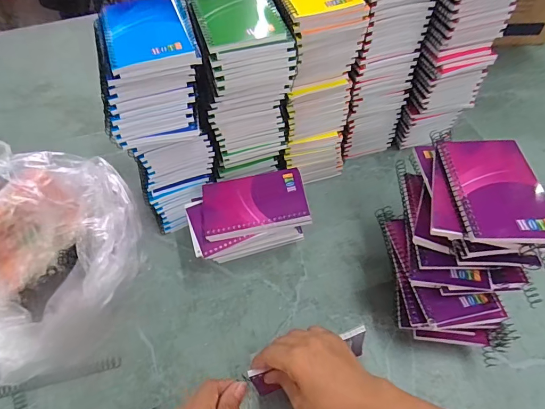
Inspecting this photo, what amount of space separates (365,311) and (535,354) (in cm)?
20.3

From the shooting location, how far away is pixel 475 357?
433 mm

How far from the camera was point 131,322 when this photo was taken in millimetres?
502

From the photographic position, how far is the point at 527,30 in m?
0.755

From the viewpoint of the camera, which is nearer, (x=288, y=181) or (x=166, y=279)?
(x=288, y=181)

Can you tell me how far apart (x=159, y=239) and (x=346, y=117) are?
0.336 metres

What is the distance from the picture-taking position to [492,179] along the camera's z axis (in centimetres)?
34.2

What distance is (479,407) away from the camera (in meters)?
0.410

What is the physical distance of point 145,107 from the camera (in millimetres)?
399

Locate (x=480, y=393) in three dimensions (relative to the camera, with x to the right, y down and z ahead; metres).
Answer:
(0.239, 0.216, 0.416)

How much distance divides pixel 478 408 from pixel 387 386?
6.31 inches

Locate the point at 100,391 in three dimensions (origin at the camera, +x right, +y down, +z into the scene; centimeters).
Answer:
(-20.6, 22.5, 46.5)

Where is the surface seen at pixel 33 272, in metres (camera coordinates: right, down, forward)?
(-0.333, 0.094, 0.536)

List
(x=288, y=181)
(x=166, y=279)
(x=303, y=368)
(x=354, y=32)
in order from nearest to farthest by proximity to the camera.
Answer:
(x=303, y=368) → (x=354, y=32) → (x=288, y=181) → (x=166, y=279)

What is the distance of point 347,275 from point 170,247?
26.6cm

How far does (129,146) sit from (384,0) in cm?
33.9

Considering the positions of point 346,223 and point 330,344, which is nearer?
point 330,344

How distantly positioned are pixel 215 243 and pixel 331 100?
24.5 cm

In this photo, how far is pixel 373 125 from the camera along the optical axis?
0.575m

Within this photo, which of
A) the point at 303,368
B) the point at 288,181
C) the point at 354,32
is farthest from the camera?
the point at 288,181

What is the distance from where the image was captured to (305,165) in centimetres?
57.8

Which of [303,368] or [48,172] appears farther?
[48,172]

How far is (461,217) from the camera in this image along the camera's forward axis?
0.324m
